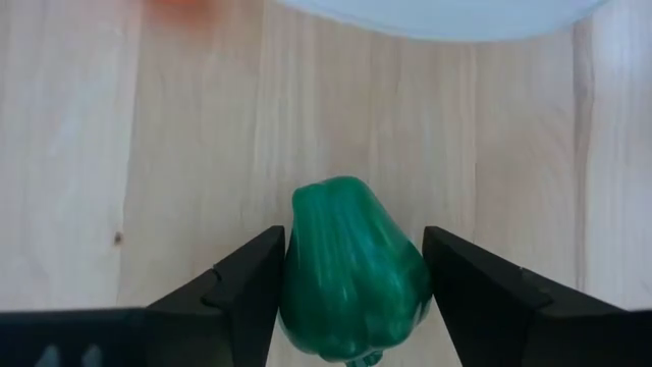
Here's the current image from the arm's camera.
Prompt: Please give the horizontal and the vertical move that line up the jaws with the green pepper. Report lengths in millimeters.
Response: left by 3 millimetres and down by 1 millimetre

